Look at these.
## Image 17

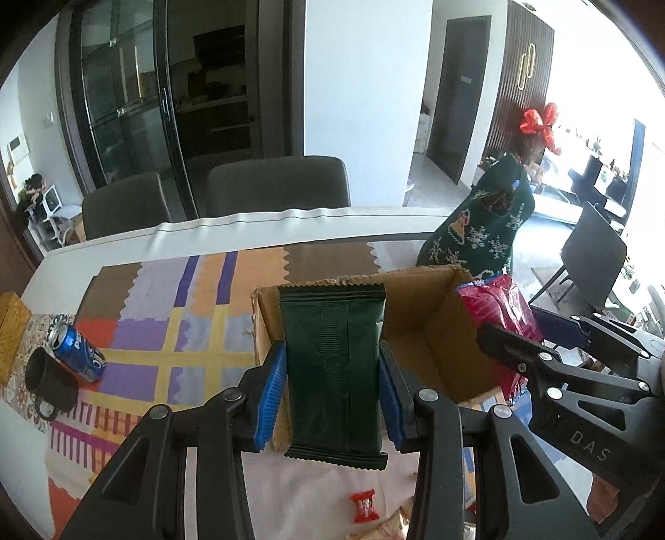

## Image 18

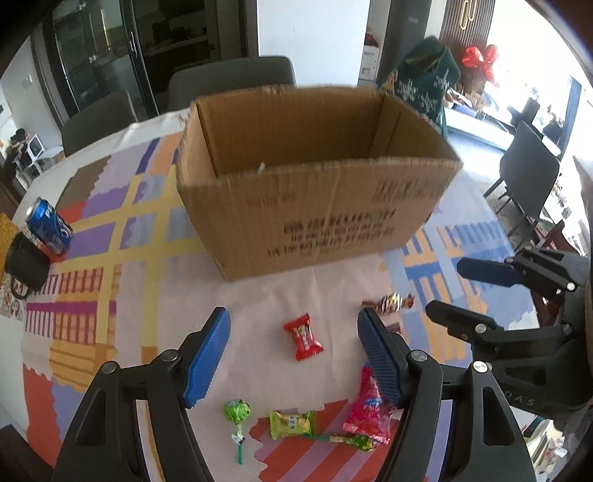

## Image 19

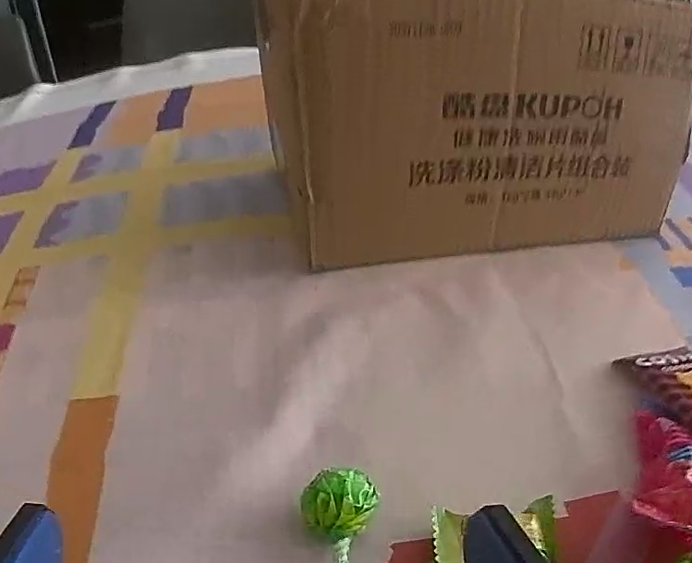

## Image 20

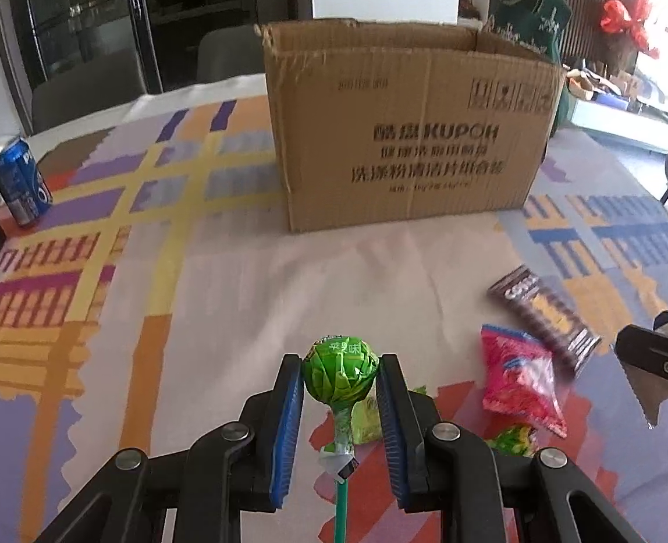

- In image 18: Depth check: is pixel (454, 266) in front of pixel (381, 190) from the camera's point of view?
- Nope
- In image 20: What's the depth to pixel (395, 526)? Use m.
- Approx. 0.14 meters
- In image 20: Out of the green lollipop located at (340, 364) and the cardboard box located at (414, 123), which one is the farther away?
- The cardboard box
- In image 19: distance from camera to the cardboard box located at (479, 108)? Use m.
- Approx. 0.25 meters
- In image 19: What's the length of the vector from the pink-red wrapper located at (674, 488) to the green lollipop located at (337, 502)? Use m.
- Approx. 0.11 meters
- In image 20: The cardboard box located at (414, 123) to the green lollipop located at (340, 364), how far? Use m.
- Approx. 0.19 meters
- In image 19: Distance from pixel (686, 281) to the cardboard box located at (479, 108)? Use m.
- Approx. 0.16 meters
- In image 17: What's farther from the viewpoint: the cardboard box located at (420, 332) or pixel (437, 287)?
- The cardboard box located at (420, 332)
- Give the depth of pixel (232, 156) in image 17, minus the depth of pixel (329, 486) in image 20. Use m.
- 2.50 meters
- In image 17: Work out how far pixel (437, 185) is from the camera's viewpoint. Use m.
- Approx. 2.42 meters
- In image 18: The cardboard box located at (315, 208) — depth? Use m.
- Approx. 0.16 meters
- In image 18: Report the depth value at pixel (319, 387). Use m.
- Approx. 0.19 meters
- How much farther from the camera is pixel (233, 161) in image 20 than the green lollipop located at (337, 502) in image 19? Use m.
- 0.22 meters
